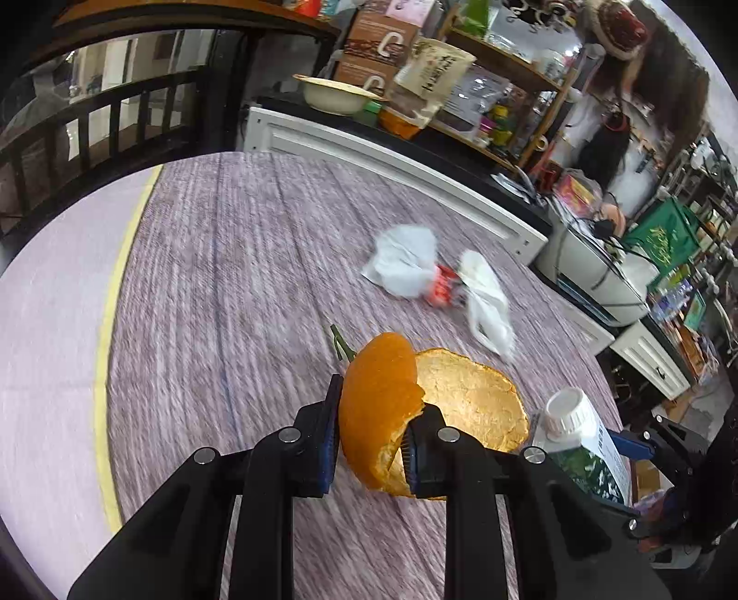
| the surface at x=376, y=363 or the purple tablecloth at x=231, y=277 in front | The surface at x=376, y=363 |
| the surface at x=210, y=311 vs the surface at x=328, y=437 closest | The surface at x=328, y=437 |
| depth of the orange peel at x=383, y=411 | 82 mm |
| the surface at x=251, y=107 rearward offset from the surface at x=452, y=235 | 155 mm |
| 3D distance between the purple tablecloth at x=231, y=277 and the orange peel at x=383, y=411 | 177 mm |
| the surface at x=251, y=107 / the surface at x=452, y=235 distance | 596 mm |
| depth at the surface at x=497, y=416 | 119 mm |
